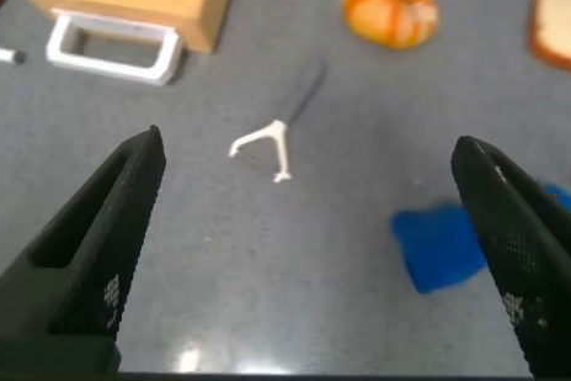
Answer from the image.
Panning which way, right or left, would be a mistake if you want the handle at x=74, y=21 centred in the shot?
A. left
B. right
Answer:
B
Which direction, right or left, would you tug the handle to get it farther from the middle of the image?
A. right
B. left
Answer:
B
